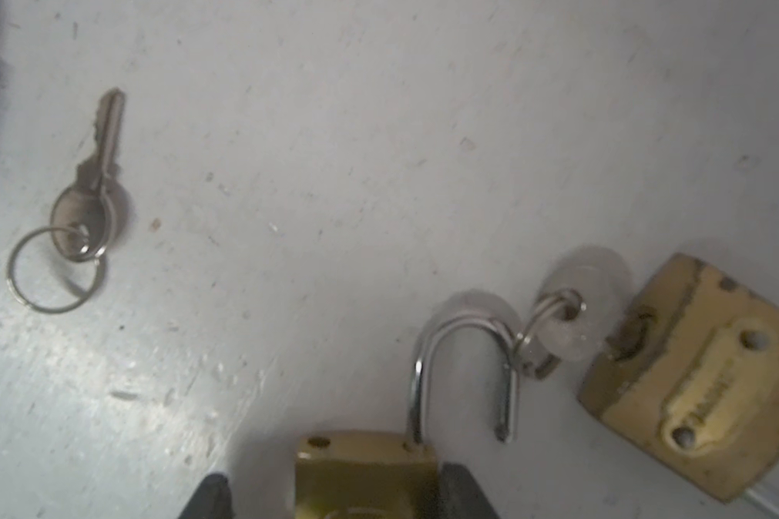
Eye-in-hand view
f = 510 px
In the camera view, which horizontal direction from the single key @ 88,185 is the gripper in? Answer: Right.
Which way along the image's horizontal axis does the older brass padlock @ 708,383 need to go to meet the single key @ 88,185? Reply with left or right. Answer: Left.
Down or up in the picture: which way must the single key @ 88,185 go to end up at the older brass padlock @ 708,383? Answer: Down.
